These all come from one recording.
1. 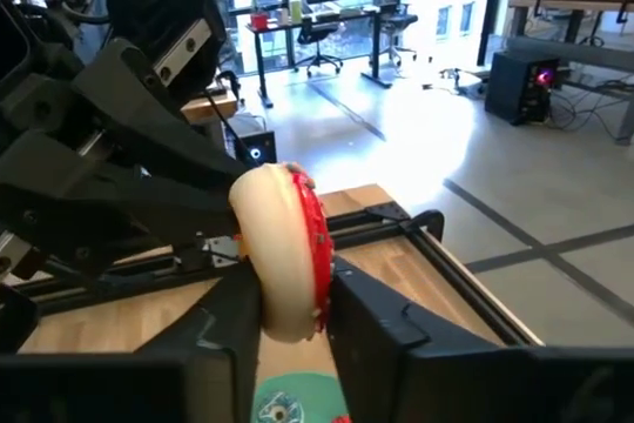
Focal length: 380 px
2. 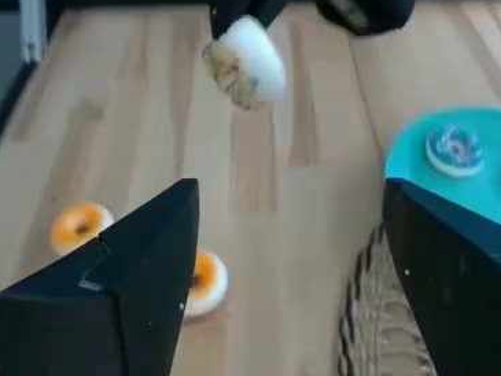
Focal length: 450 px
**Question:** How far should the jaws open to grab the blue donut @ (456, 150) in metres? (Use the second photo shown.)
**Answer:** 0.047 m.

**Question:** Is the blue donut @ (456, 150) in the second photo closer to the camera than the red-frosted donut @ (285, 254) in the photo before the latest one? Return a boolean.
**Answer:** False

